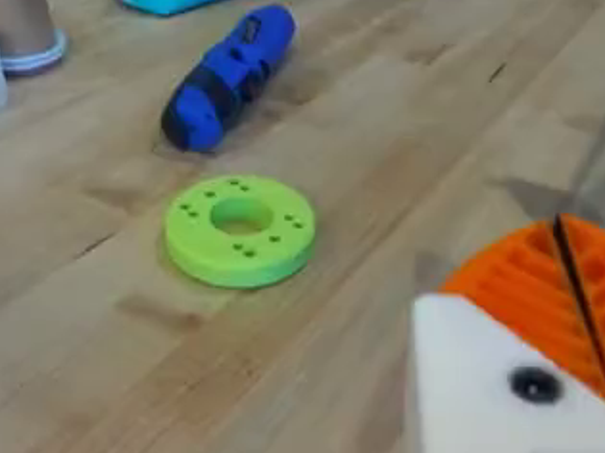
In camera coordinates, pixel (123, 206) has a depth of 45.6 centimeters.
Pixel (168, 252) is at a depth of 42.4 centimeters.
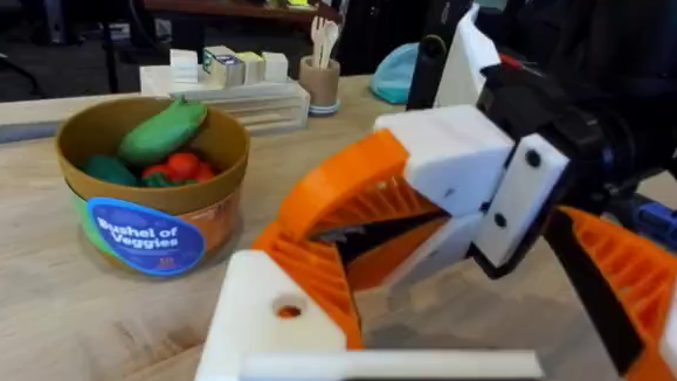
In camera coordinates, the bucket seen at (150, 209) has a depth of 29.0 centimeters.
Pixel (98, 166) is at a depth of 32.8 centimeters.
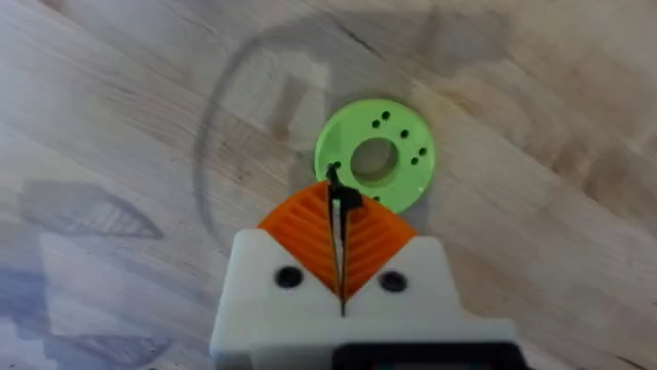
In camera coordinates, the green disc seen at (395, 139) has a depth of 27.0 centimeters.
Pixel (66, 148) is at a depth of 27.6 centimeters.
